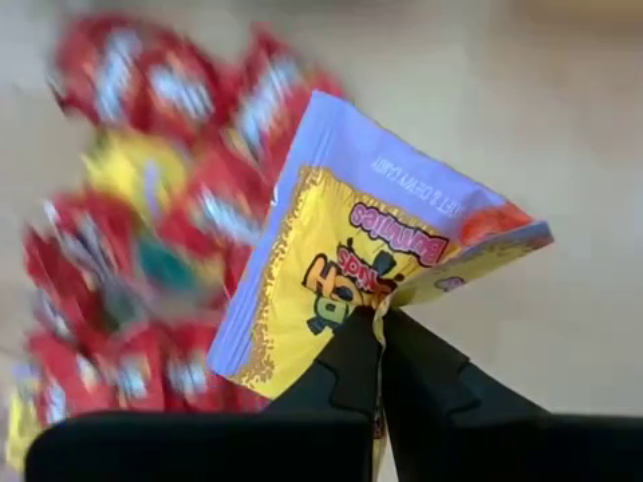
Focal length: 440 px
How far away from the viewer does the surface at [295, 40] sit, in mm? 261 millimetres
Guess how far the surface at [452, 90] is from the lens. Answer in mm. 237 millimetres
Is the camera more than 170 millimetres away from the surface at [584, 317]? yes
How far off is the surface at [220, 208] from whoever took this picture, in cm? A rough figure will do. 25 centimetres
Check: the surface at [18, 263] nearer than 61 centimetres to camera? yes
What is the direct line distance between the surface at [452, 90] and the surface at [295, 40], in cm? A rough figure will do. 10 centimetres
